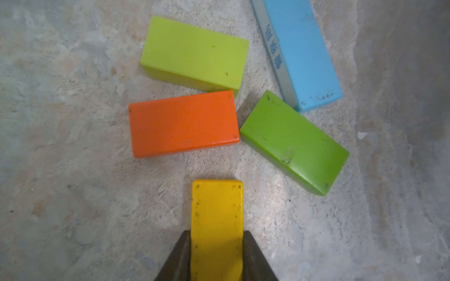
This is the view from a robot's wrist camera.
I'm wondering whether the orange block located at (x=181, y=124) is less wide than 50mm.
yes
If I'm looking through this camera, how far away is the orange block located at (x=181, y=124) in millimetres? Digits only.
85
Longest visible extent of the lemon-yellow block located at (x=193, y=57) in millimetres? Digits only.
56
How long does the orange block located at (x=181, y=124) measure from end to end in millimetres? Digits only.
56
